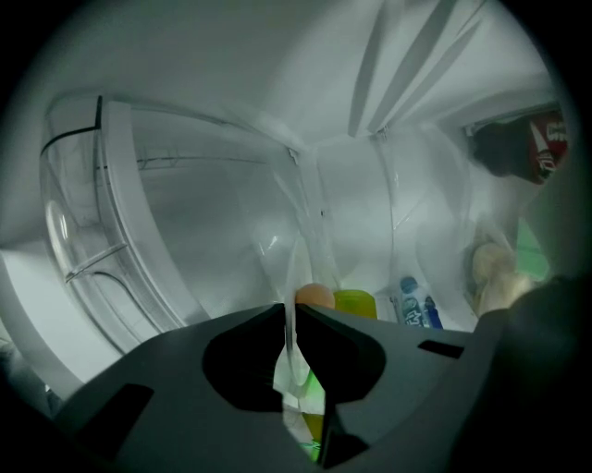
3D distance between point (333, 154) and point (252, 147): 16.5 centimetres
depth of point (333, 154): 23.8 centimetres
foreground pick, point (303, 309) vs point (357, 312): Point (303, 309)
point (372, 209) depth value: 25.9 centimetres
